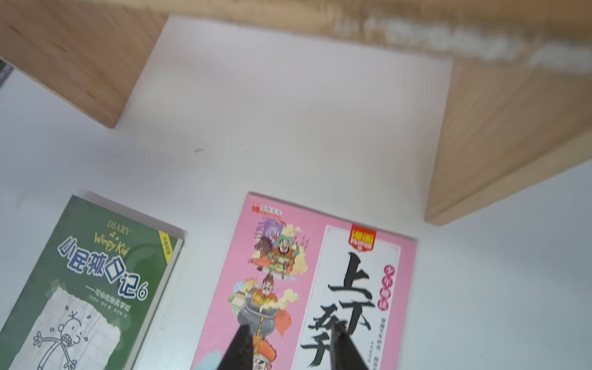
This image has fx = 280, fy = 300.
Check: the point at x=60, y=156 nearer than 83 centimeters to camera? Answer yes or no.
Yes
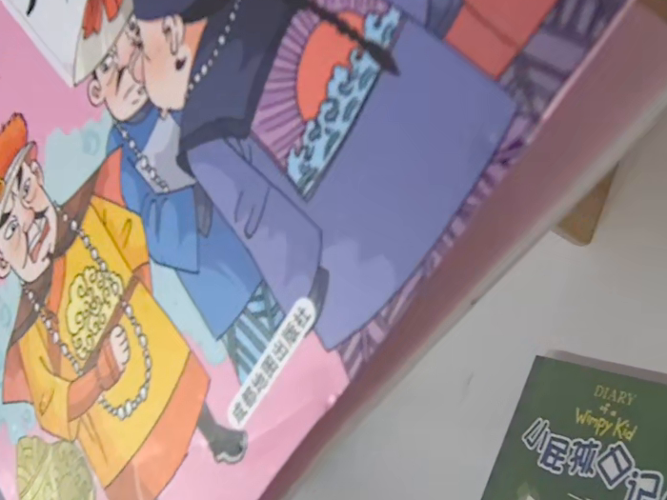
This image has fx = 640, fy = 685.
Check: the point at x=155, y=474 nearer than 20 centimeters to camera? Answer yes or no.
Yes
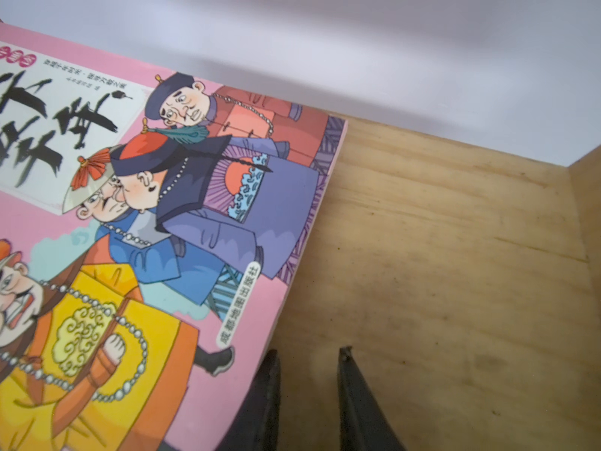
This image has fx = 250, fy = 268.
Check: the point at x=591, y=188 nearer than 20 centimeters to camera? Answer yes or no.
Yes
